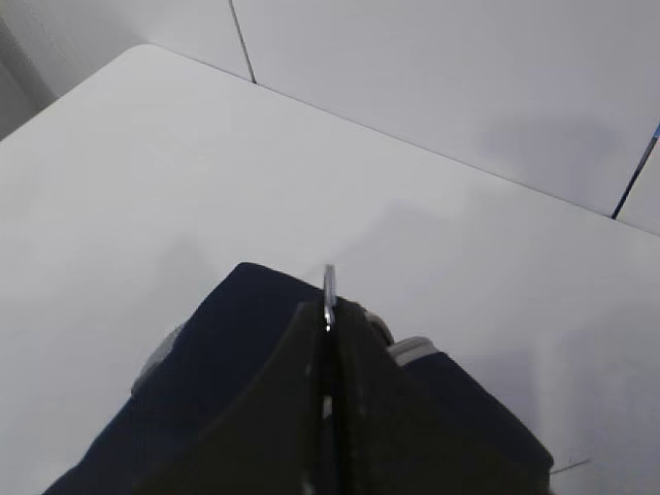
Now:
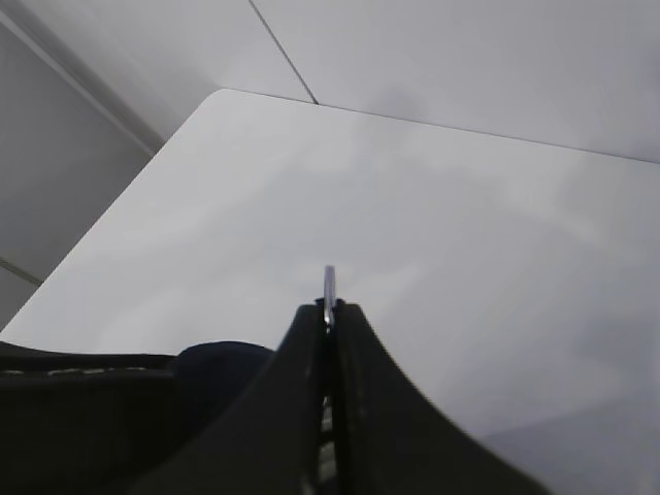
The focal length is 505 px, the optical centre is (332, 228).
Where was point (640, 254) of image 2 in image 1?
[523, 258]
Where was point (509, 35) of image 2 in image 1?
[460, 66]
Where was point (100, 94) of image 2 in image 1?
out of view
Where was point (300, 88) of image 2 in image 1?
[243, 64]
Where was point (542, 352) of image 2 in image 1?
[446, 325]
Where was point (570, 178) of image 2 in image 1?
[476, 192]
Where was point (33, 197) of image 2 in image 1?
out of view
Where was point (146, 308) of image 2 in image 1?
[49, 253]
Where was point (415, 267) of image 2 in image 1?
[343, 246]
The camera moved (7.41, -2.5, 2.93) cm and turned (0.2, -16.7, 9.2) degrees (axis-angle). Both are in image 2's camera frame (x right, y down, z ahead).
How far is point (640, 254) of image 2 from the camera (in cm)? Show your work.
In image 1: (523, 258)
Lens distortion: small
Without the rotation = (523, 258) rotated by (-0.2, 16.7, -9.2) degrees = (721, 216)
Shift in x = 721 - 640 = 81 px
Pixels from centre = 721 - 332 = 389 px
Depth = (focal length * move right - pixels from centre * move ahead) / shift = (505 * 7.41 - 389 * 2.93) / 81 = (3742.05 - 1139.77) / 81 = 2602.28 / 81 = 32.1 cm
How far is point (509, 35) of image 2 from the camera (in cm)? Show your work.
In image 1: (460, 66)
Lens distortion: small
Without the rotation = (460, 66) rotated by (-0.2, 16.7, -9.2) degrees = (601, 15)
Shift in x = 601 - 509 = 92 px
Pixels from centre = 601 - 332 = 269 px
Depth = (focal length * move right - pixels from centre * move ahead) / shift = (505 * 7.41 - 269 * 2.93) / 92 = (3742.05 - 788.17) / 92 = 2953.88 / 92 = 32.1 cm
